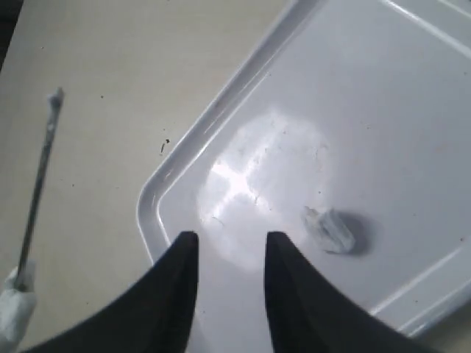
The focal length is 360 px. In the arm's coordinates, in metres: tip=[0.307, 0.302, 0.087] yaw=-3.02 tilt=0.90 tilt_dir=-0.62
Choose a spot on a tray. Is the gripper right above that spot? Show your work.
Tray: at (344, 115)
Going straight down, the gripper lands at: (353, 252)
Error right in the picture: about -0.004 m
Error up in the picture: about 0.076 m
Picture right, in the arm's axes = (cos(yaw), sin(yaw)) = (cos(-3.02), sin(-3.02)) = (-0.993, -0.121)
Picture up, in the arm's axes = (-sin(yaw), cos(yaw)) = (0.121, -0.993)
Move = error right * picture right + error up * picture up = -0.004 * (-0.993, -0.121) + 0.076 * (0.121, -0.993) = (0.013, -0.075) m
Target = tip + move = (0.307, 0.302) + (0.013, -0.075) = (0.320, 0.227) m
Distance to move = sqrt(0.013^2 + (-0.075)^2) = 0.076 m
Lined up (within 0.02 m)? 0.076 >= 0.02, so no
